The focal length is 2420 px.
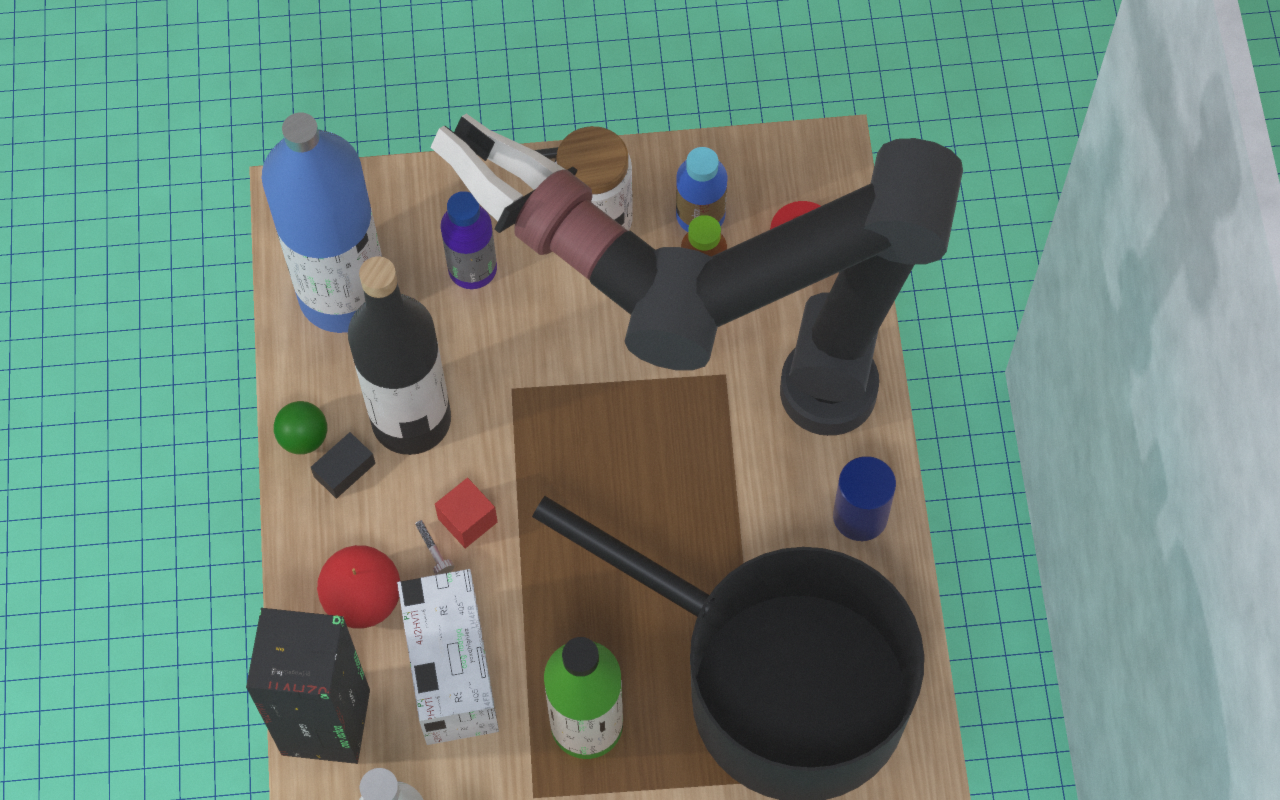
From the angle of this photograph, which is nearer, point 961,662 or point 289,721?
point 289,721

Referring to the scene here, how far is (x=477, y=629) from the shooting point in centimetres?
211.6

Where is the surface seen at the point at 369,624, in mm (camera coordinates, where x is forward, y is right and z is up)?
(2164, -242, -201)

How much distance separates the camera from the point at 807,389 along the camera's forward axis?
2203 millimetres

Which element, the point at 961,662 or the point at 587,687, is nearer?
the point at 587,687

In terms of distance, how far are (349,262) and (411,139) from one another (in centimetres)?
102.5

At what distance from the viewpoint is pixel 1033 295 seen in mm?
2832

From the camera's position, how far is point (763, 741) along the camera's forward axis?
7.045 ft

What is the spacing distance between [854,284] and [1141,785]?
0.757 meters

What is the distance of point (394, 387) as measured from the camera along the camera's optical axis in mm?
2127

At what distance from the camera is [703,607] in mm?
2082

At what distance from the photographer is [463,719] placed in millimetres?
2104

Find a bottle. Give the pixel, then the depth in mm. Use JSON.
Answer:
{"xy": [468, 242], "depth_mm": 2254}

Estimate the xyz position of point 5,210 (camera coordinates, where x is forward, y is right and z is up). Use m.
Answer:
(3.161, -0.829, 0.248)

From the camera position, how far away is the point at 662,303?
6.280ft

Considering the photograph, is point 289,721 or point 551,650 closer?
point 289,721

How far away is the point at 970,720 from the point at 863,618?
0.728m

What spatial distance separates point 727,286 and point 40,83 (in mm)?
1618
